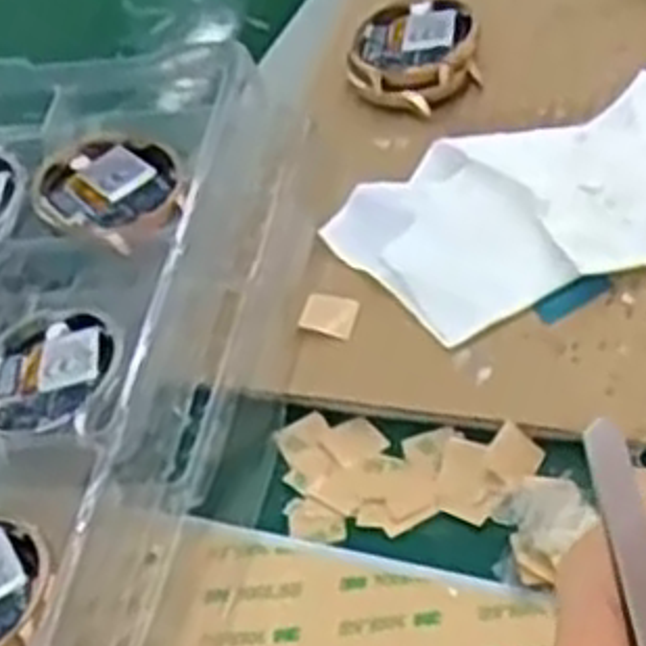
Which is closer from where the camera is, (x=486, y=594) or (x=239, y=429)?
(x=486, y=594)

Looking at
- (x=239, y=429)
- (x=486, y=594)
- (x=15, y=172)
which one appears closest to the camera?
(x=486, y=594)

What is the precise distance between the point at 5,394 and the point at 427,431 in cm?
11.6

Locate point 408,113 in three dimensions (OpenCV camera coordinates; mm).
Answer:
(29, -71, 451)

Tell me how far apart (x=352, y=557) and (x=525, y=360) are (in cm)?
7.5

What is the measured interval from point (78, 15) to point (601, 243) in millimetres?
288

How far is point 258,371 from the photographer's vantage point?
1.264 feet

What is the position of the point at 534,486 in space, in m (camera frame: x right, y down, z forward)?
(0.056, 0.043, 0.346)

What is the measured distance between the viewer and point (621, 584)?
25.5 centimetres

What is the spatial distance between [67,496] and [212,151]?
124mm

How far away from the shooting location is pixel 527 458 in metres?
0.355

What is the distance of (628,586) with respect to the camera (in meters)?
0.253

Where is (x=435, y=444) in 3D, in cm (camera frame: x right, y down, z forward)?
(3.2, 3.4, 37.0)

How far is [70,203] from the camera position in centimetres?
41.4

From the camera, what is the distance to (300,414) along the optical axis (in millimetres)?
388

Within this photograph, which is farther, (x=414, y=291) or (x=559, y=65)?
(x=559, y=65)

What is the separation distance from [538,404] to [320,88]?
0.515 feet

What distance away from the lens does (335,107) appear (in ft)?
1.500

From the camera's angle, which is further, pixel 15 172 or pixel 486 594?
pixel 15 172

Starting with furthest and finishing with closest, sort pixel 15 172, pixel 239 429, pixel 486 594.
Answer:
pixel 15 172, pixel 239 429, pixel 486 594

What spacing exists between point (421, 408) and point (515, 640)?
0.076 meters

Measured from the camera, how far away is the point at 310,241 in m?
0.420

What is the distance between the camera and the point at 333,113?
456mm
